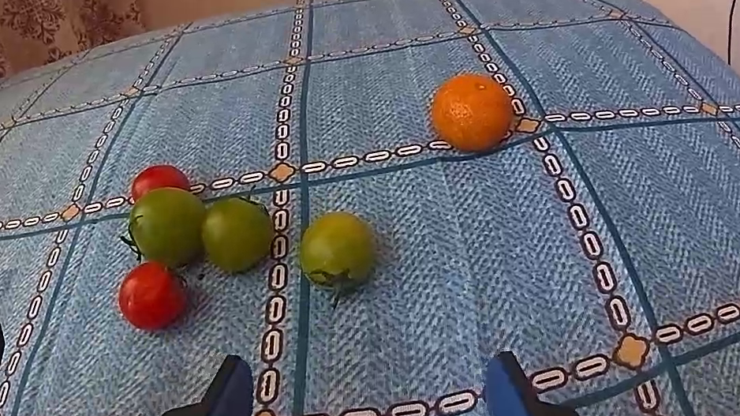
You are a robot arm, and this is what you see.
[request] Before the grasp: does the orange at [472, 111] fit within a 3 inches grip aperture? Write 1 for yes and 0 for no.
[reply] 1
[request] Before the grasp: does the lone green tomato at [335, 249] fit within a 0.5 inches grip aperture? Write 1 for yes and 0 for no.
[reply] 0
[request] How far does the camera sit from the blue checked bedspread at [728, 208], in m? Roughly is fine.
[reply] 0.18 metres
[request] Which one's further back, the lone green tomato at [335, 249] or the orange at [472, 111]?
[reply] The orange
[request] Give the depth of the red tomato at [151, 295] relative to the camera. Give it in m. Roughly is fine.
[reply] 0.17 metres
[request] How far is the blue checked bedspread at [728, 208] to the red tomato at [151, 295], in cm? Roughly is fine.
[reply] 25 centimetres
